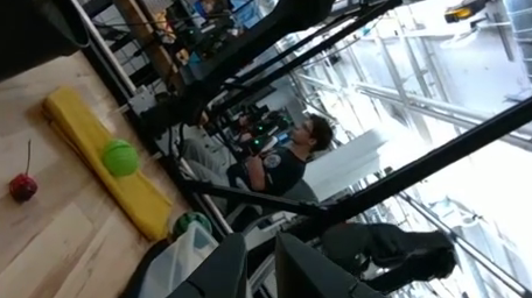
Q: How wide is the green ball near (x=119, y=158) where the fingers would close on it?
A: 0.049 m
